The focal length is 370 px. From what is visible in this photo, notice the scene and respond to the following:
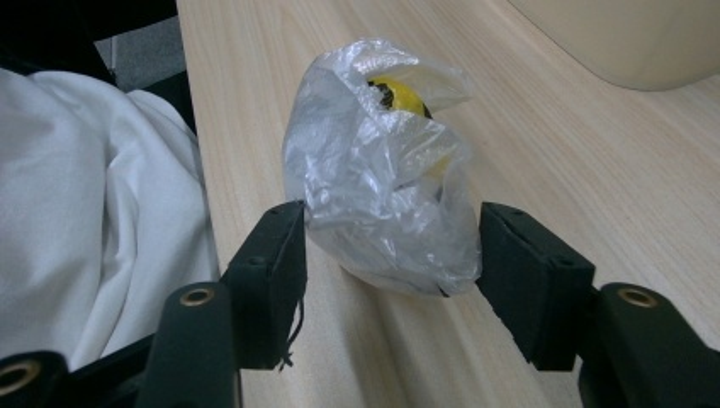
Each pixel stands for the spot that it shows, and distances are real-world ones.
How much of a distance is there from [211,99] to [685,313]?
0.732 ft

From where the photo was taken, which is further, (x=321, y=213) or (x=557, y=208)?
(x=557, y=208)

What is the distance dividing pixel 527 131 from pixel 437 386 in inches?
4.27

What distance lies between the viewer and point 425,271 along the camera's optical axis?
0.281 ft

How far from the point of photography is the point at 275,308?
7.1 centimetres

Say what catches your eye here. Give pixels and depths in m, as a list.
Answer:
- plastic bag (382, 170): 0.085 m
- white cloth (92, 211): 0.183 m

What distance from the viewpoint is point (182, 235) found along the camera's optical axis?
0.19m

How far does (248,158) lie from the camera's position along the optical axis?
0.18m

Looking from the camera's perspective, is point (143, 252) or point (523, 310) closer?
point (523, 310)

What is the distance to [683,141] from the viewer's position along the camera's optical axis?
0.14 metres

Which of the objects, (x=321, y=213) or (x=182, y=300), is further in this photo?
(x=321, y=213)

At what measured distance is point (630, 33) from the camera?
142 mm

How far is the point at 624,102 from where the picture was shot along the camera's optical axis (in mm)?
156

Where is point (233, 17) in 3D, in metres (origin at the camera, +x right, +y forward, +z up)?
(-0.082, 0.239, 0.121)

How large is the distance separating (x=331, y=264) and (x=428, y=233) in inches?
2.65

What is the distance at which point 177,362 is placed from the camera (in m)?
0.05

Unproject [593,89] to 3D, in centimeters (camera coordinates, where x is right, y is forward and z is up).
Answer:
(10.4, 16.2, 5.1)

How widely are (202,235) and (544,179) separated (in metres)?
0.16
